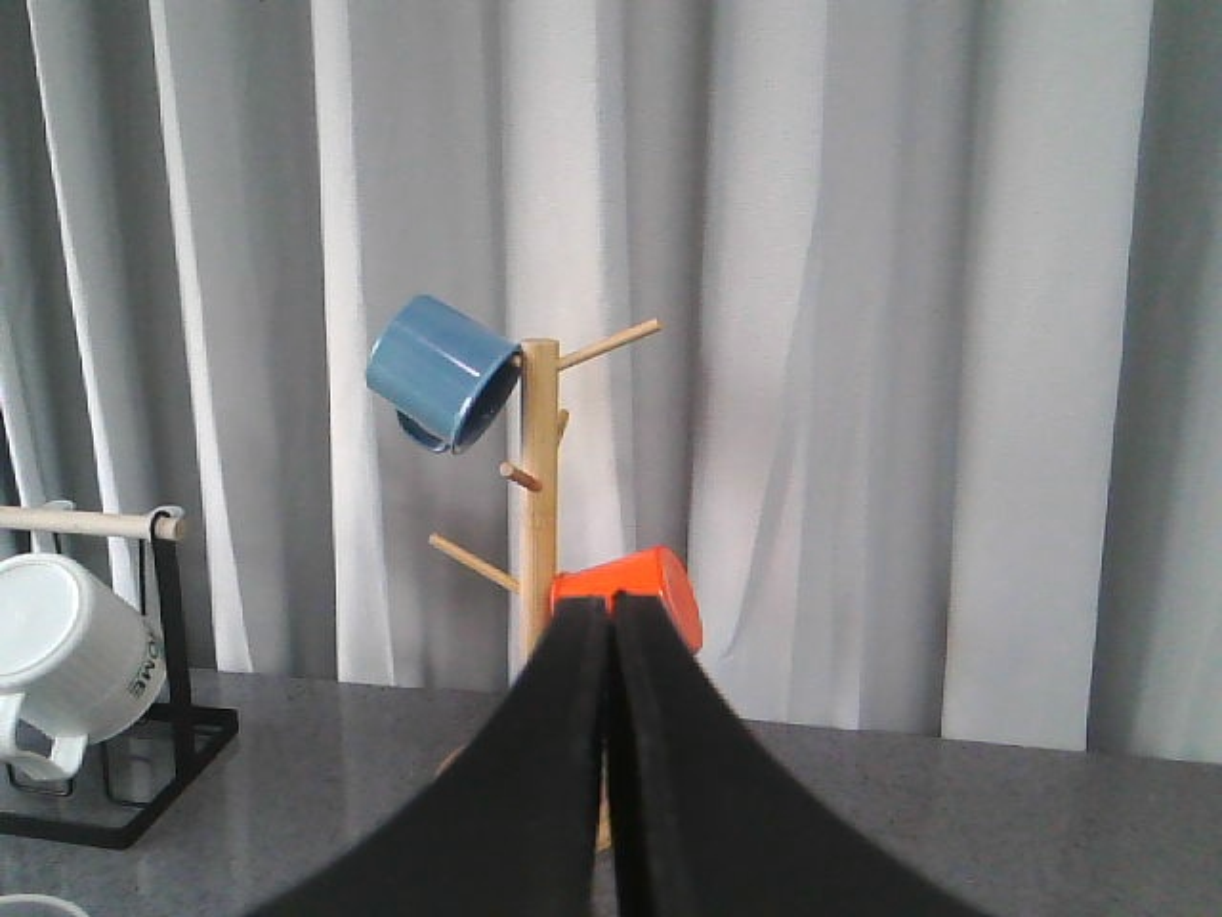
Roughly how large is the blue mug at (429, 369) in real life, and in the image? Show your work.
Real size ~ 8.0 cm
Opposite edges: (380, 339), (497, 412)
Size in the image = sqrt((497 - 380)**2 + (412 - 339)**2) = 138 px
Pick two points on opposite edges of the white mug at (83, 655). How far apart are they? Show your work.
Real size ~ 11.2 cm
Opposite edges: (83, 568), (83, 755)
Size in the image = 755 - 568 = 187 px
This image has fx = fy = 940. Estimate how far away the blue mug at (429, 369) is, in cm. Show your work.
Distance from the camera = focal length * real size / size in the image = 940 * 8.0 / 138 = 54.5 cm
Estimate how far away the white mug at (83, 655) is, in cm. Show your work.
Distance from the camera = focal length * real size / size in the image = 940 * 11.2 / 187 = 56.3 cm
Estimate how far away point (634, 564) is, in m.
0.553
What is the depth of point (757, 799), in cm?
6.8
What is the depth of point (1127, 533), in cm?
62.8
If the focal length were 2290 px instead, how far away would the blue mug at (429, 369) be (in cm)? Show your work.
Distance from the camera = focal length * real size / size in the image = 2290 * 8.0 / 138 = 132.8 cm
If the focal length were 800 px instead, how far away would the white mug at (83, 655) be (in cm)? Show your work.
Distance from the camera = focal length * real size / size in the image = 800 * 11.2 / 187 = 47.9 cm
